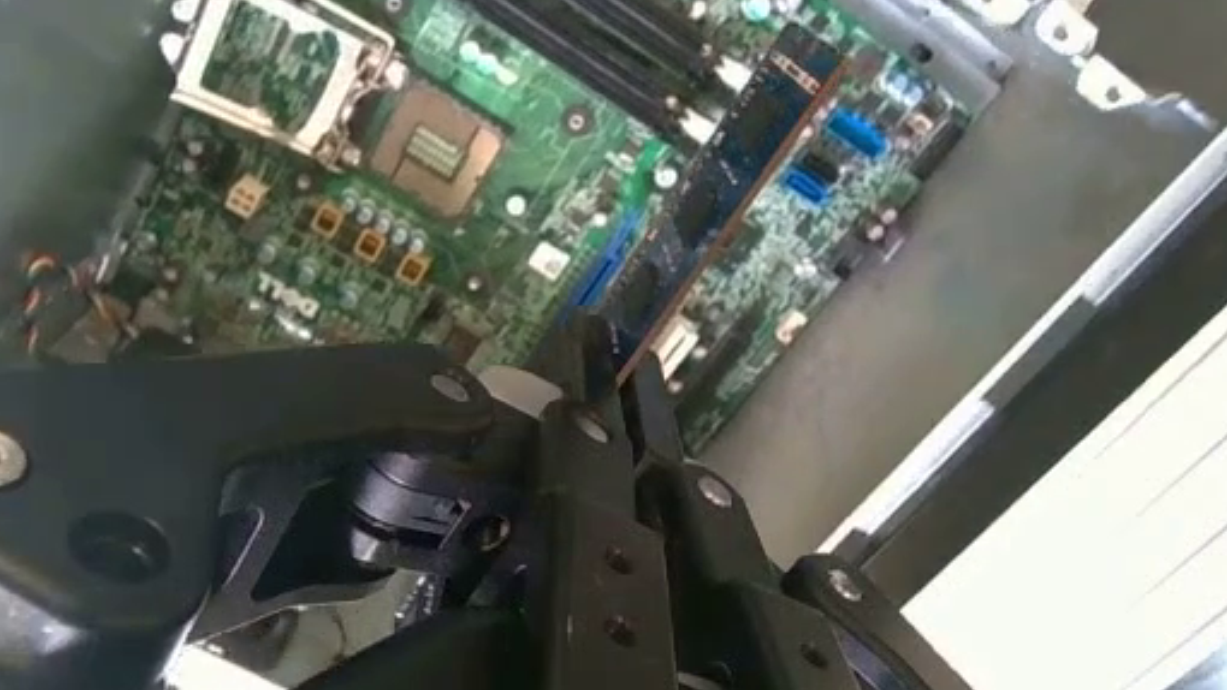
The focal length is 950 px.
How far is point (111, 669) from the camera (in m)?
0.066
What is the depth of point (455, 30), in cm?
33.2
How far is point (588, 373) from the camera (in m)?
0.143
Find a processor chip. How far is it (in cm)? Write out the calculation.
Position in the image: (436, 150)
Edges: (390, 120), (482, 181)
Apparent size = √((482 − 390)² + (181 − 120)²) = 110 px
True size ≈ 4.0 cm
Distance = focal length × true size / apparent size = 950 × 4.0 / 110 = 34.5 cm
